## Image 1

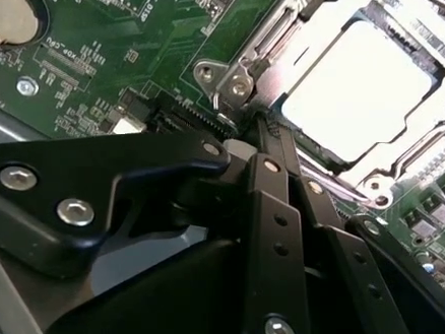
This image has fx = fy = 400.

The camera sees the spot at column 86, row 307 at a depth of 66 mm.
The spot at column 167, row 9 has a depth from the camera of 141 mm.
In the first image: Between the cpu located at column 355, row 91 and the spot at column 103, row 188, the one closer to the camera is the spot at column 103, row 188.
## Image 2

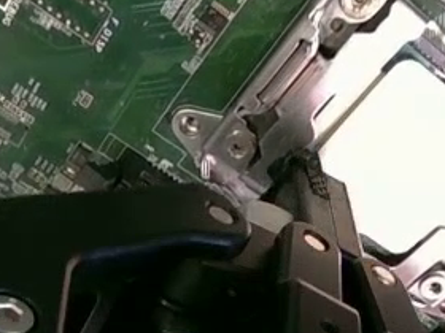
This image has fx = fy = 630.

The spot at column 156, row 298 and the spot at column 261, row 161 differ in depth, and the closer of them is the spot at column 156, row 298.
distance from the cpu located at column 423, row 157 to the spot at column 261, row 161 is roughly 41 mm
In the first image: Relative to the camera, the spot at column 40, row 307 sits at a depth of 68 mm.
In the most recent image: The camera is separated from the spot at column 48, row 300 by 80 mm.
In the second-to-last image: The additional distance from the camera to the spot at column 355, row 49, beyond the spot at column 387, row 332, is 61 mm.
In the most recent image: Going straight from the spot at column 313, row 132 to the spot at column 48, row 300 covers 93 mm.
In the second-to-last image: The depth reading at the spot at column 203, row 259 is 84 mm.
